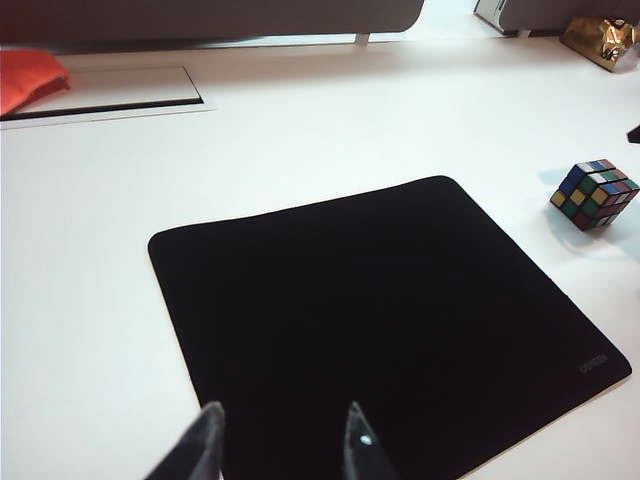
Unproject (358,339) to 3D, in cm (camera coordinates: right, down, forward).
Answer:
(2.5, 8.3, 38.4)

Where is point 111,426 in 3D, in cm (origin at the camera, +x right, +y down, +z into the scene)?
(-14.6, 12.4, 30.6)

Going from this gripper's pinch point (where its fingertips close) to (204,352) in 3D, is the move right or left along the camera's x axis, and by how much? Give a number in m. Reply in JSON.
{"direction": "left", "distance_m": 0.087}

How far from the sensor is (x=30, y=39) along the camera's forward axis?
0.560 meters

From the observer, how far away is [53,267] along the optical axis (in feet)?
1.248

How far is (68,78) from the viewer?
0.568m

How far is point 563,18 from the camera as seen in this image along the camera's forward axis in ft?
3.148

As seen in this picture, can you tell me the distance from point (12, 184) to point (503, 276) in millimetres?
490

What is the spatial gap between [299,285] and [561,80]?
735 millimetres

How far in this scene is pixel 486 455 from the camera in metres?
0.337

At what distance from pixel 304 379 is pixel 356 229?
0.591 feet

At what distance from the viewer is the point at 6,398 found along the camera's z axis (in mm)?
305

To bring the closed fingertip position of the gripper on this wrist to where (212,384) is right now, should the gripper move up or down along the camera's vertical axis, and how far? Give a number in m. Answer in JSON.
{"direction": "down", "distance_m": 0.068}

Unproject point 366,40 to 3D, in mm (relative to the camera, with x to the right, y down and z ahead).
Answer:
(67, -356, 807)

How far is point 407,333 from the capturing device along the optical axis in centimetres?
39.8

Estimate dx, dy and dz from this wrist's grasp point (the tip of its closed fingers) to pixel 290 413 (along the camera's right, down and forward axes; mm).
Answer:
(-18, 87, 236)

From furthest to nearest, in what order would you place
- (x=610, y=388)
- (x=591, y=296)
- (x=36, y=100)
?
1. (x=36, y=100)
2. (x=591, y=296)
3. (x=610, y=388)

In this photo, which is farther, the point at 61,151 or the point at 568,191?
the point at 568,191

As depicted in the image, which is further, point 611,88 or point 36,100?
point 611,88

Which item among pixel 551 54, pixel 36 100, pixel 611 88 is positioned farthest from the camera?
pixel 551 54

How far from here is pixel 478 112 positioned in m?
0.710

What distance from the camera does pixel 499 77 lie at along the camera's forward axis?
0.818 m

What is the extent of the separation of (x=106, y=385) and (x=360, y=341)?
0.195 metres

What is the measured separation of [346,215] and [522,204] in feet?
0.772

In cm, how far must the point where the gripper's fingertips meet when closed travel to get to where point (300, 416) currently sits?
25.3

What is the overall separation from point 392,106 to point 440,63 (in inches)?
8.17
